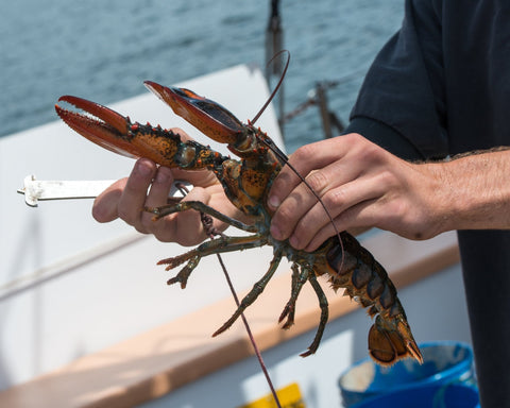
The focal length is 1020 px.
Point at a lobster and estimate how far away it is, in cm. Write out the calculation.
Position in the image: (253, 205)
Opposite edges: (62, 97), (422, 358)
Size in the image = √((422 - 62)² + (358 - 97)²) = 445 px
Physical size ≈ 36.0 cm
Distance from the camera = focal length · physical size / size in the image = 1020 · 36.0 / 445 = 82.5 cm
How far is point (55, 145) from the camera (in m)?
1.161
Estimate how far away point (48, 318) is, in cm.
114.9
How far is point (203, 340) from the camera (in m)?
1.123
